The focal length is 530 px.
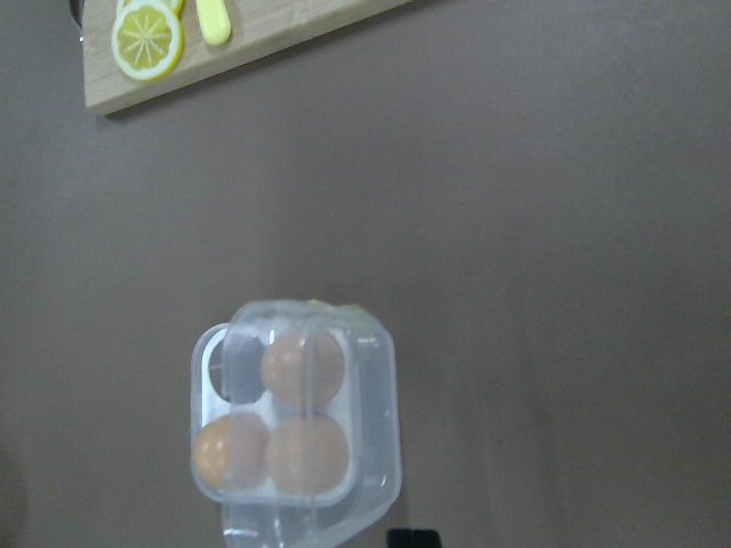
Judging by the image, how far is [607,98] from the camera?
316mm

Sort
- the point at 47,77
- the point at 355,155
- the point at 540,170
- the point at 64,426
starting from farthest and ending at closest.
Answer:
the point at 47,77, the point at 64,426, the point at 355,155, the point at 540,170

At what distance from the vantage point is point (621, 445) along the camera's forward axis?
0.28 m

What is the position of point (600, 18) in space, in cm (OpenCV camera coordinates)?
(14.5, -15.7, 32.6)

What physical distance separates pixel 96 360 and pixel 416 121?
0.982 feet

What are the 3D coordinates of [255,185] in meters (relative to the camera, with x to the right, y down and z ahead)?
(-0.081, -0.063, 0.386)

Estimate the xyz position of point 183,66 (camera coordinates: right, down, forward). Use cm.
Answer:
(-13.9, -15.7, 40.2)

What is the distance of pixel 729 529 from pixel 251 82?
40.8 cm

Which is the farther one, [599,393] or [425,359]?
[425,359]

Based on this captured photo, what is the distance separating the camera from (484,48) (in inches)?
13.56

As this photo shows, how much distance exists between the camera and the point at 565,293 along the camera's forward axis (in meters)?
0.30

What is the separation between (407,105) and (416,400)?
0.638 feet

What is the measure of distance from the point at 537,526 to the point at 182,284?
285 mm

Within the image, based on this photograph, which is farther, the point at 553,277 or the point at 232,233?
the point at 232,233

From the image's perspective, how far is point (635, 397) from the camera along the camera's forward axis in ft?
0.94

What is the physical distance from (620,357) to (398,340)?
5.01 inches

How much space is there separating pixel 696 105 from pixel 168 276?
36.5cm

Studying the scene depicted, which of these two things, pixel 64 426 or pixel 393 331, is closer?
pixel 393 331

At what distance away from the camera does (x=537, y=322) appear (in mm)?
308

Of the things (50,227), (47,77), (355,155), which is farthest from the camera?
(47,77)

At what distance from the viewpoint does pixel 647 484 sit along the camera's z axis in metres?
0.28

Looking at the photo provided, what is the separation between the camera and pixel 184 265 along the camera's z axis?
1.294 ft

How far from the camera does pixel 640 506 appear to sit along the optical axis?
10.91 inches
